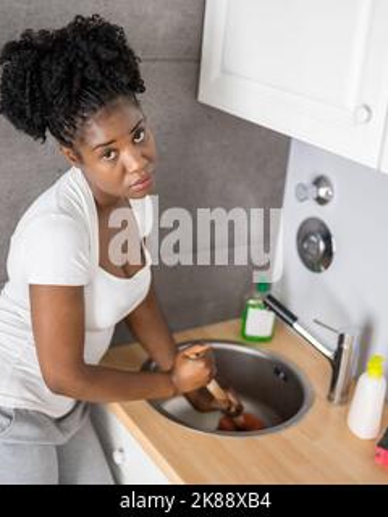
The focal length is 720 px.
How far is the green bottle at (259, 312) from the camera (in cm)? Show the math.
Edges: (261, 282), (256, 342)
True span ≈ 13.9 cm
Span in pixels = √((261 − 256)² + (342 − 282)²) = 60 px
Distance from the camera = focal length × true span / span in pixels = 720 × 13.9 / 60 = 166.8 cm
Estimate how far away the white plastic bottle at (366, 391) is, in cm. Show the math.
Edges: (376, 353), (360, 439)
True span ≈ 16.5 cm
Span in pixels = √((376 − 360)² + (439 − 353)²) = 87 px
Distance from the camera = focal length × true span / span in pixels = 720 × 16.5 / 87 = 136.6 cm
